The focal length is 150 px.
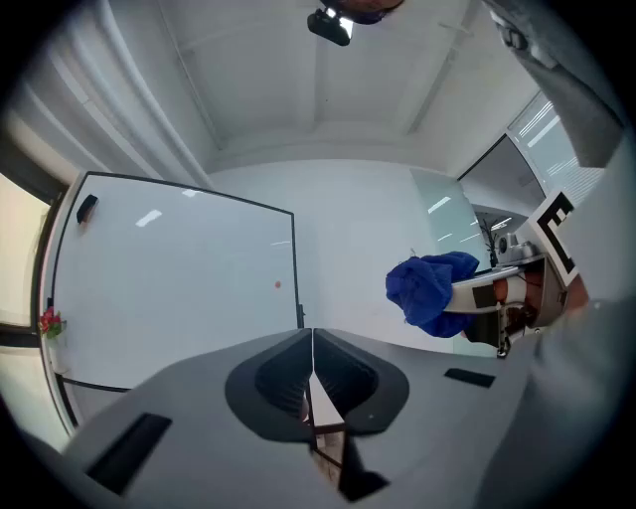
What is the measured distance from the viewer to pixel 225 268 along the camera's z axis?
0.63 meters

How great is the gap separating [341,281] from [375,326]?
0.43 meters

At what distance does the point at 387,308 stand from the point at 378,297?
0.374ft

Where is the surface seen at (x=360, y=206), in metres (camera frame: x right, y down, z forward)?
(0.393, -0.450, 1.318)

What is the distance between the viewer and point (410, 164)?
5.369ft

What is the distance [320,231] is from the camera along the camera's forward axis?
4.010 feet

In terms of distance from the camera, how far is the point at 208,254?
23.13 inches

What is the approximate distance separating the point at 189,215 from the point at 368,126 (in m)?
2.56

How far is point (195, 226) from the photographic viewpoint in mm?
567

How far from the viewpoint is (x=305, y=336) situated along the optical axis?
0.09 meters

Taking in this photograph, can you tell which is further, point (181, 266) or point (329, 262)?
point (329, 262)

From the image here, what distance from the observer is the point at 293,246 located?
924 millimetres

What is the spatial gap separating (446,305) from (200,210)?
0.87 meters

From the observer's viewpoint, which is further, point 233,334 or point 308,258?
point 308,258

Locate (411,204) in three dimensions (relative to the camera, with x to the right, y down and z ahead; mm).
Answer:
(997, -537, 1390)

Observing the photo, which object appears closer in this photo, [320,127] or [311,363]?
[311,363]

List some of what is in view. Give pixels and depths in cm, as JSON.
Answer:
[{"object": "cloth", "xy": [429, 288], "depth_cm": 12.6}]

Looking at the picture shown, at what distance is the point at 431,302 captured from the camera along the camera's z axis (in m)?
0.12
